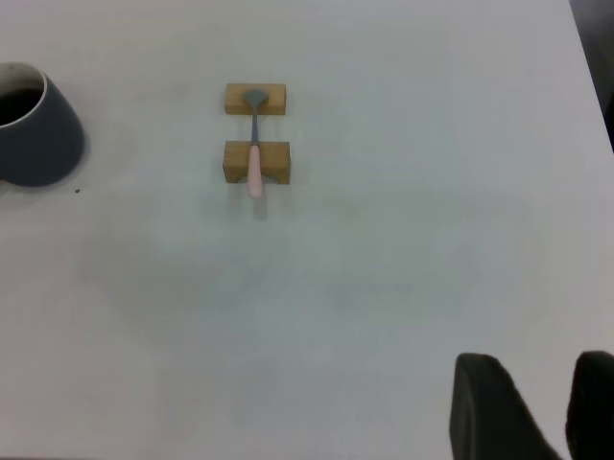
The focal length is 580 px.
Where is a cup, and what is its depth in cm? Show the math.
Position in the image: (34, 133)
Endpoints: (42, 72), (42, 186)
Apparent span = 186 − 72 = 114 px
Physical span ≈ 10.3 cm
Depth = focal length × physical span / apparent span = 580 × 10.3 / 114 = 52.4 cm
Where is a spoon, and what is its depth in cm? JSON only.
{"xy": [255, 153], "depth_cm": 53.4}
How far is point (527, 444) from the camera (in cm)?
8.6
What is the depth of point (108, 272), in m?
0.506
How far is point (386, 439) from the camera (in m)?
0.442
